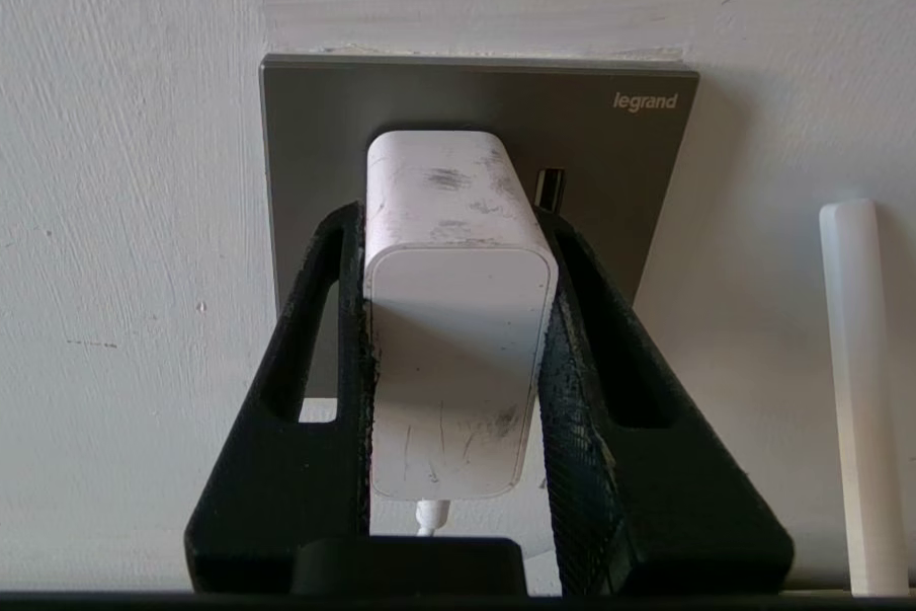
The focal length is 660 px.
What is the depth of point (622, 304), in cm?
9.9
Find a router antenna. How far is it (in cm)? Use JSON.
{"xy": [860, 388], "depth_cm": 14.5}
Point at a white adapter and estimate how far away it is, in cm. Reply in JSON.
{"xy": [451, 327], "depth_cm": 10.5}
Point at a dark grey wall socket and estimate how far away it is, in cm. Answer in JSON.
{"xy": [471, 95], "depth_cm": 13.0}
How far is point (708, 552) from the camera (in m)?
0.07
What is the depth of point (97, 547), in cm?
22.1
